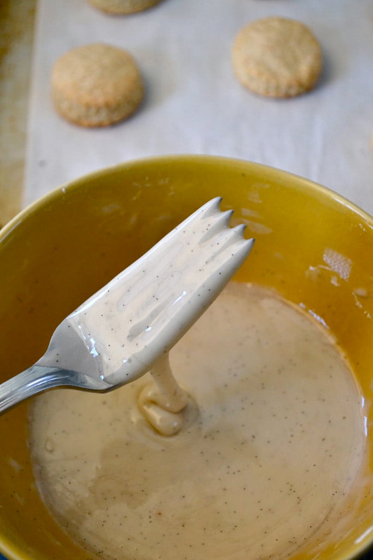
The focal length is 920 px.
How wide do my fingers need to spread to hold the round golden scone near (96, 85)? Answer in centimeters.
That'd be about 5.5 centimeters.
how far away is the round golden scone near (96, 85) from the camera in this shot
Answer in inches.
Estimated at 22.0 inches.
